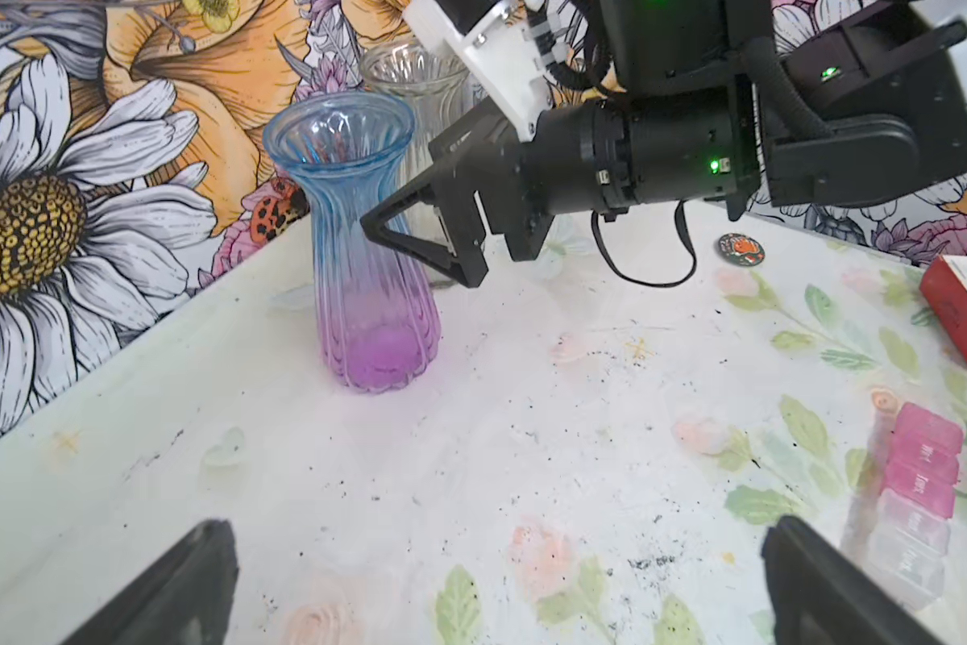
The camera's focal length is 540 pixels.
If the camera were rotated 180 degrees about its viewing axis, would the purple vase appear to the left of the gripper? no
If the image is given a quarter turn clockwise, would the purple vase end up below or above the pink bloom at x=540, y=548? above
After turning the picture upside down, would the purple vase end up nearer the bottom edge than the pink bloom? yes
